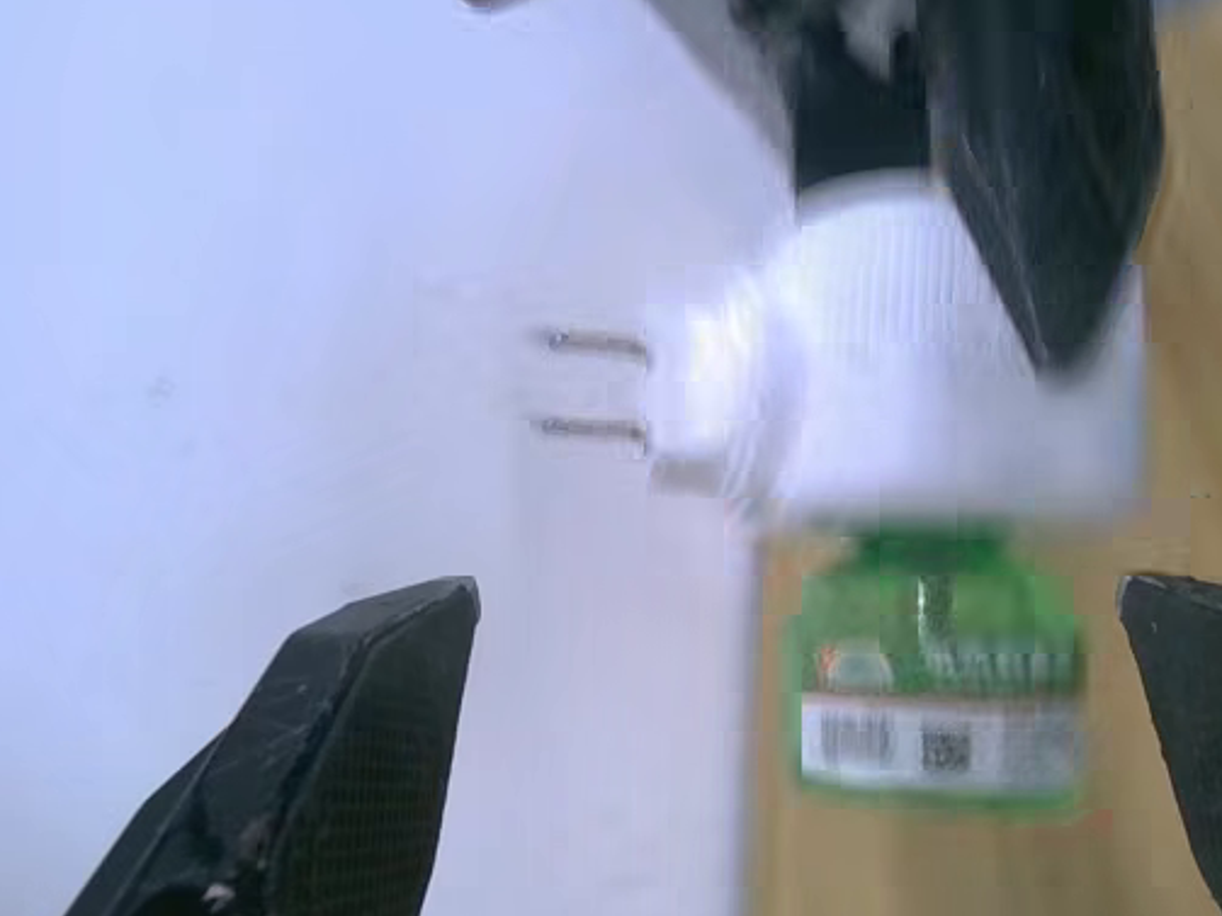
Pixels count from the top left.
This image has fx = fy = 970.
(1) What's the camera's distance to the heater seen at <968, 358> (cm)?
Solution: 10.5 centimetres.
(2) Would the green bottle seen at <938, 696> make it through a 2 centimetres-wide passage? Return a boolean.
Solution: False
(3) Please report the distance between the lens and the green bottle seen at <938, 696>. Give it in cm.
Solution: 10.8 centimetres.
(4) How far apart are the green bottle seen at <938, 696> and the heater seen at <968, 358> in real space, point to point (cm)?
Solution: 3.8 centimetres.
